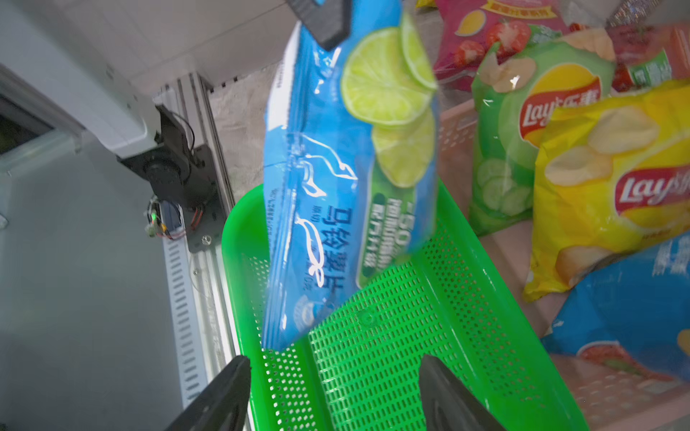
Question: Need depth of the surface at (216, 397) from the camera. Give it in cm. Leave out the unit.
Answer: 6.6

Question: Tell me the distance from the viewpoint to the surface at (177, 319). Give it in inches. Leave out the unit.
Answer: 14.8

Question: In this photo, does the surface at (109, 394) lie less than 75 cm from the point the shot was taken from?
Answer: Yep.

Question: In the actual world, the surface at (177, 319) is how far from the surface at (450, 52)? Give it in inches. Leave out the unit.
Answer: 22.0

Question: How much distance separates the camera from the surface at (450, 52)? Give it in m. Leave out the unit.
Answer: 0.353

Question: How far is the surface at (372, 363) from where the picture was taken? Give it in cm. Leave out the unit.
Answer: 30.7

